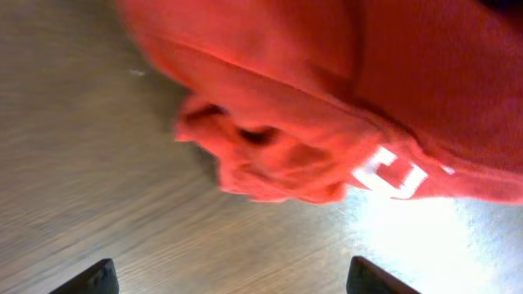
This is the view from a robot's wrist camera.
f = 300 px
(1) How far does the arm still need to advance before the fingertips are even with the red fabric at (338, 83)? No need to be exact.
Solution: Approximately 5cm.
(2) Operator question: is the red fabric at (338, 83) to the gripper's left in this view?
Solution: Nope
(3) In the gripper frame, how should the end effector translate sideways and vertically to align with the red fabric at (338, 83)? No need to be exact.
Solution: Right: 4cm / up: 5cm.
